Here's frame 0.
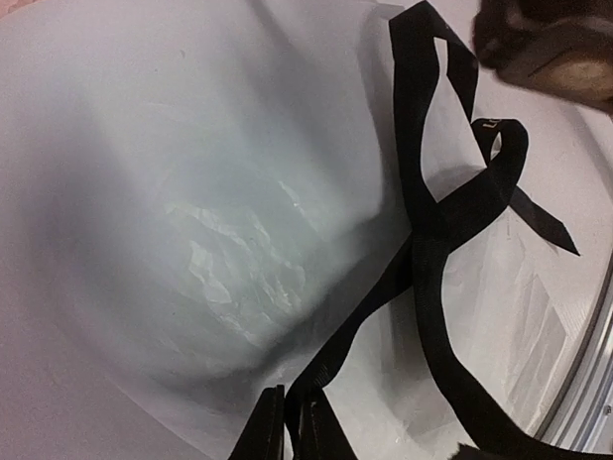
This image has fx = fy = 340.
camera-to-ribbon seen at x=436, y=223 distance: 19.6 centimetres
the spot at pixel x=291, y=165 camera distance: 17.7 centimetres
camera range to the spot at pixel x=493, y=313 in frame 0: 20.3 centimetres
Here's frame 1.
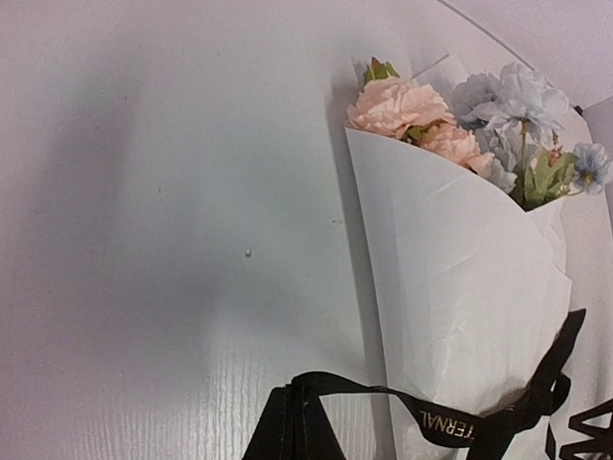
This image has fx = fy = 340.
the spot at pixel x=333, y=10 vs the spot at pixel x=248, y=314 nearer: the spot at pixel x=248, y=314
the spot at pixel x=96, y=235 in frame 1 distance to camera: 15.7 centimetres
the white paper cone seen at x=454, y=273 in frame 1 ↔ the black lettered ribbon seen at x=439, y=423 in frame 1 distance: 9.6 centimetres
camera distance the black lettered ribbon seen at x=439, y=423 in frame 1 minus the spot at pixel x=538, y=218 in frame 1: -3.3 centimetres
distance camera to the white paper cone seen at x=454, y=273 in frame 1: 18.0 centimetres
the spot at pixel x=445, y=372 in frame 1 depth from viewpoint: 17.7 centimetres
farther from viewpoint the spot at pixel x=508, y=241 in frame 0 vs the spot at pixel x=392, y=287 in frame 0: the spot at pixel x=508, y=241 in frame 0
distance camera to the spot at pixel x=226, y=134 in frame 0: 17.0 centimetres
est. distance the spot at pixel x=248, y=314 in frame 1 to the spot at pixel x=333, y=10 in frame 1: 27.5 centimetres
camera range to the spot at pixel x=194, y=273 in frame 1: 17.7 centimetres
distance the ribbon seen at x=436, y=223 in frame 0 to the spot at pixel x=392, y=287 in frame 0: 5.2 centimetres
